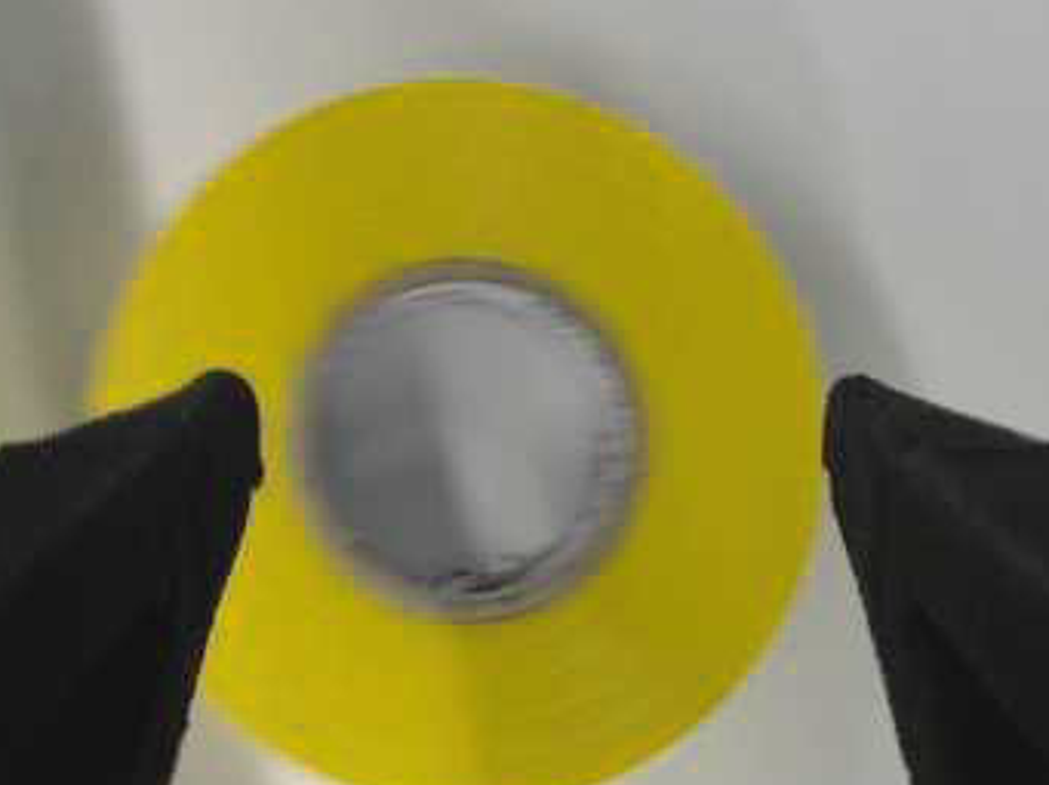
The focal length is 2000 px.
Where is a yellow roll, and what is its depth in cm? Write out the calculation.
Position in the image: (386, 183)
Opposite edges: (346, 101), (611, 774)
Size in the image = √((611 - 346)² + (774 - 101)²) = 723 px
Actual size ≈ 7.6 cm
Distance from the camera = focal length · actual size / size in the image = 2000 · 7.6 / 723 = 21.0 cm
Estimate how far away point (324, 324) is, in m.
0.209
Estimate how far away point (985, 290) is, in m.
0.238
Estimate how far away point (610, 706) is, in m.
0.209
